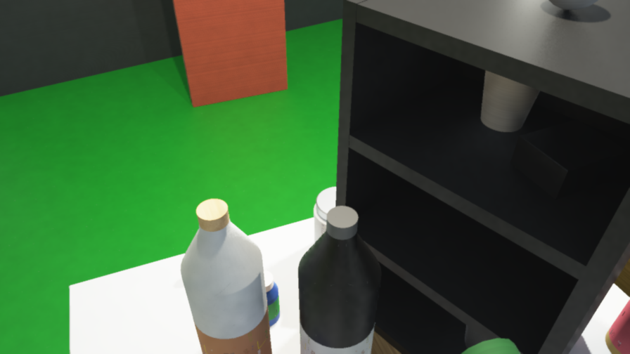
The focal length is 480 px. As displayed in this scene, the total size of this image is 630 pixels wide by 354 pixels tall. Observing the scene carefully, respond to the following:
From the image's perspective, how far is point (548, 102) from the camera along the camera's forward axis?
590mm

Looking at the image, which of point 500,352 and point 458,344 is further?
point 458,344

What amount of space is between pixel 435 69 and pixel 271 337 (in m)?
0.45

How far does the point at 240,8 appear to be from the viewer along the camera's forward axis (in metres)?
2.45

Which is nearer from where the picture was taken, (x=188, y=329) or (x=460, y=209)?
(x=460, y=209)

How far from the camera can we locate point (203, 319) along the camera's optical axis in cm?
51.6

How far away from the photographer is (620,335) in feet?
2.18

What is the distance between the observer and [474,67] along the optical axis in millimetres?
643

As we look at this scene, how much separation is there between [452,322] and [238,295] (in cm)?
36.3

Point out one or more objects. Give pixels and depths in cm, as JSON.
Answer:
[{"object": "bottle", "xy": [338, 289], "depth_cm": 46.7}]

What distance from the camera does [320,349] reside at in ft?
1.73

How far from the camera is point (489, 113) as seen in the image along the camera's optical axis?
0.55 metres

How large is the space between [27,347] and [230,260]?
143.2 cm

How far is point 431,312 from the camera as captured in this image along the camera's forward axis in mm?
716

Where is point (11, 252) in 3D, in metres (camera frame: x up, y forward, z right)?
(-0.292, 1.851, -1.174)

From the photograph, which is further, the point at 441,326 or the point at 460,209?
the point at 441,326

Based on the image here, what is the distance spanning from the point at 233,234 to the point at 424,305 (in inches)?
14.69

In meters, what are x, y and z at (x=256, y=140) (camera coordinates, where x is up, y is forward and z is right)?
(0.188, 2.440, -0.299)
